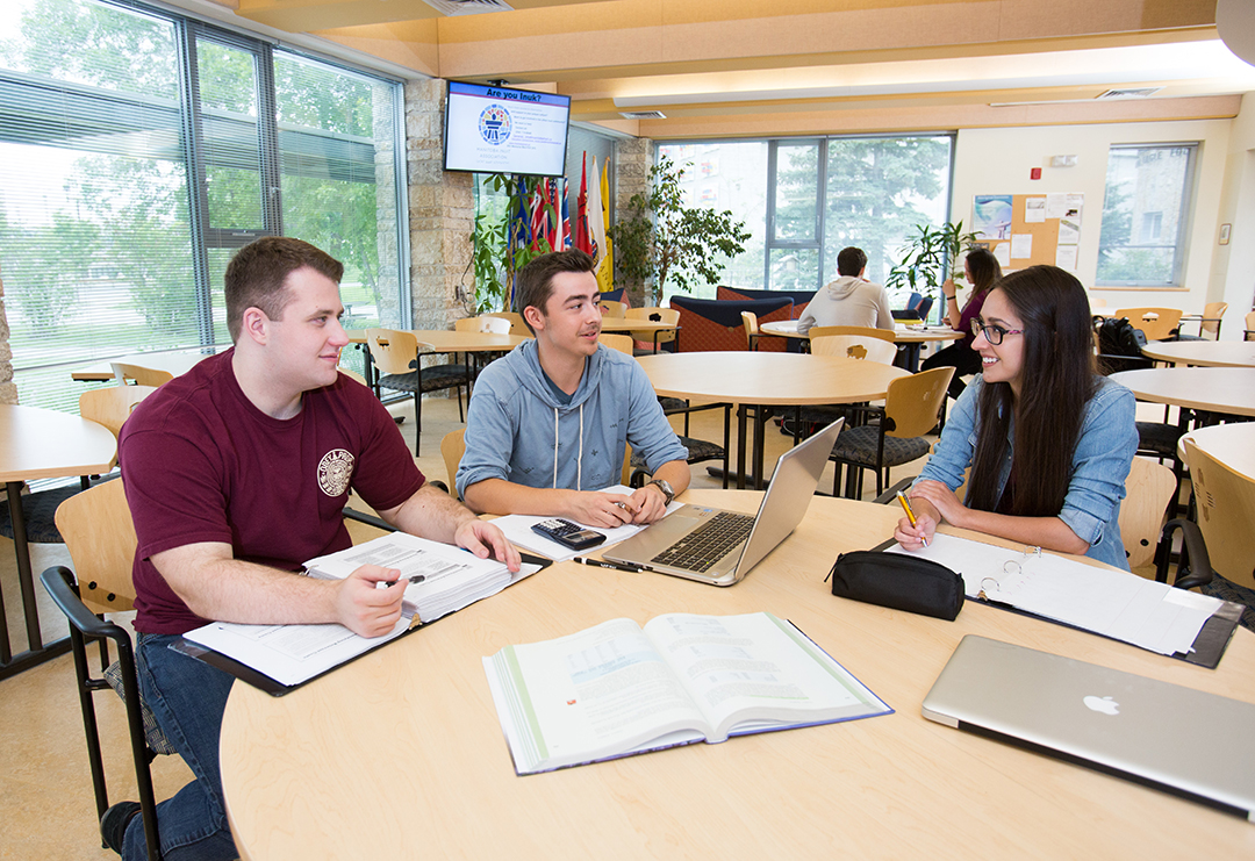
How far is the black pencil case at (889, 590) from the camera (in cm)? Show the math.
Edges: (832, 568), (964, 597)
Actual size ≈ 20.5 cm
Size in pixels = sqrt((964 - 832)^2 + (597 - 568)^2) = 135 px
Focal length ≈ 780 px
Depth = focal length * actual size / size in pixels = 780 * 20.5 / 135 = 118.4 cm
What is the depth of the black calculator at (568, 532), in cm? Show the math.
Edges: (531, 526), (605, 539)
Actual size ≈ 14.2 cm
Size in pixels = sqrt((605 - 531)^2 + (539 - 526)^2) = 75 px
Depth = focal length * actual size / size in pixels = 780 * 14.2 / 75 = 147.7 cm
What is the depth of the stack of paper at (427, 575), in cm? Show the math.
Edges: (304, 563), (536, 570)
Actual size ≈ 37.8 cm
Size in pixels = sqrt((536 - 304)^2 + (570 - 563)^2) = 232 px
Depth = focal length * actual size / size in pixels = 780 * 37.8 / 232 = 127.1 cm
